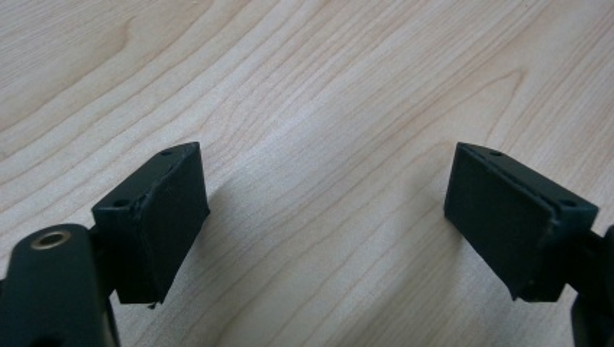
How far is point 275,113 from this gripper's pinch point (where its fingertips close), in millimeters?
26

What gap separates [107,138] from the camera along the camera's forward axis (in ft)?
0.370

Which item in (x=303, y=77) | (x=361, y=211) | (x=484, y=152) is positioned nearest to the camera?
(x=484, y=152)

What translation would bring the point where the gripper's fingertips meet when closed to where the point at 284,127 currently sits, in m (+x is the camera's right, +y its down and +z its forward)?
(-0.013, -0.012, 0.008)

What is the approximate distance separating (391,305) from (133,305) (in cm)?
7.5

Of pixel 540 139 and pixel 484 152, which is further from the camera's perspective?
pixel 540 139

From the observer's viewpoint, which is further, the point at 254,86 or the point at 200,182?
the point at 254,86

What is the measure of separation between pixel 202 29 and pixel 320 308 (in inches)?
4.74

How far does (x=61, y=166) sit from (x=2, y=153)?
0.074 ft

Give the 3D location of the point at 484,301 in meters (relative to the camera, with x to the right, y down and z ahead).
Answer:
(0.053, 0.038, 0.093)

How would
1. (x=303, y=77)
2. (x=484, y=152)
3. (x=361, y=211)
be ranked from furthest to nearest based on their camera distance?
(x=303, y=77), (x=361, y=211), (x=484, y=152)

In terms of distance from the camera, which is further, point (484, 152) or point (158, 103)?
point (158, 103)

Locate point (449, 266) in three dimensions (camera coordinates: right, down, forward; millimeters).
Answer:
(44, 29, 97)

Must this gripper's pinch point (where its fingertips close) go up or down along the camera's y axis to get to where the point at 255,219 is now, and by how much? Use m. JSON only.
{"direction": "down", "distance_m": 0.019}

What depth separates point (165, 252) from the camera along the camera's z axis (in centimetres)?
6.4

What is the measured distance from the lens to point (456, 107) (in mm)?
120

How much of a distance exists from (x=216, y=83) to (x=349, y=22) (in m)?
0.064

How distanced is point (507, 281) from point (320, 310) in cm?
4.9

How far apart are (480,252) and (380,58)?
3.40 inches

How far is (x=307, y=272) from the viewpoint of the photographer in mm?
96

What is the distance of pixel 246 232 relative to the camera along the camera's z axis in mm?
100

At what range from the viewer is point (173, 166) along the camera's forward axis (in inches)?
2.75

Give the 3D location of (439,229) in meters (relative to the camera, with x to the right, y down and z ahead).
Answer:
(0.043, 0.018, 0.102)

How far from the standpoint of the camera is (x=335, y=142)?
113 millimetres

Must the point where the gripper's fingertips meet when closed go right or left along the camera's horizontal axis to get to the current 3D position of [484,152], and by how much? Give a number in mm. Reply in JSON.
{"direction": "right", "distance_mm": 39}

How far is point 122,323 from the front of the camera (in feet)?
0.290

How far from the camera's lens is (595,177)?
109 millimetres
